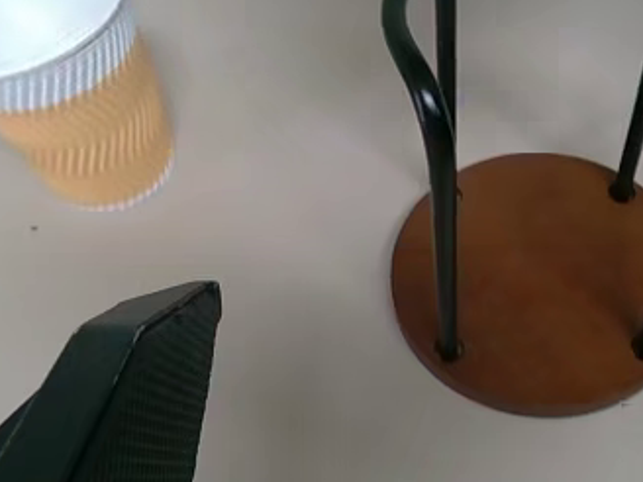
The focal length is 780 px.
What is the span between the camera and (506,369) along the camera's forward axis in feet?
0.826

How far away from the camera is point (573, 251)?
27.2cm

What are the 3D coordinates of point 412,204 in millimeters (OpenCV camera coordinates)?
(36, -14, 303)

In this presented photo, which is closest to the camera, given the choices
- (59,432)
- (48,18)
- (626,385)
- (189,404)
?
(59,432)

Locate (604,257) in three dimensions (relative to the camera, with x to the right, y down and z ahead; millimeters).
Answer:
(101, 6, 269)

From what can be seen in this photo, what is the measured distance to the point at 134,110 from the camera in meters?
0.301

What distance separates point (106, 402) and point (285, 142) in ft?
0.890

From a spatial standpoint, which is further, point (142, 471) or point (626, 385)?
point (626, 385)

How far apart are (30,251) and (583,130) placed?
0.759ft

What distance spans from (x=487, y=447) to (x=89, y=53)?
18.6 centimetres

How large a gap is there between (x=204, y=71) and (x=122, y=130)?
0.257ft

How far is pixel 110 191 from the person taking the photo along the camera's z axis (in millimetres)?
321

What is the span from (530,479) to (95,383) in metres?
0.196

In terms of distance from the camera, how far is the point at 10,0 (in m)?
0.305

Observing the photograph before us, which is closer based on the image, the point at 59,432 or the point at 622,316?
the point at 59,432

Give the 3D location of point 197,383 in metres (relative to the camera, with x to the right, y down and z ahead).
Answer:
(-0.015, 0.017, 0.095)

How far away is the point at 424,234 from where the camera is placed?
0.288 meters

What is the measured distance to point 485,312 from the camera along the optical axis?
26.5 centimetres

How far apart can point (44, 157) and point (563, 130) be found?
20.4 cm

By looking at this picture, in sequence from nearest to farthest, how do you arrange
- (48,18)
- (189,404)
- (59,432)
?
1. (59,432)
2. (189,404)
3. (48,18)

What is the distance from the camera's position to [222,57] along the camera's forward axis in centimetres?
37.0

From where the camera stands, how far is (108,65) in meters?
0.277

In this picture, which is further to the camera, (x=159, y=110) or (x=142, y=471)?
(x=159, y=110)
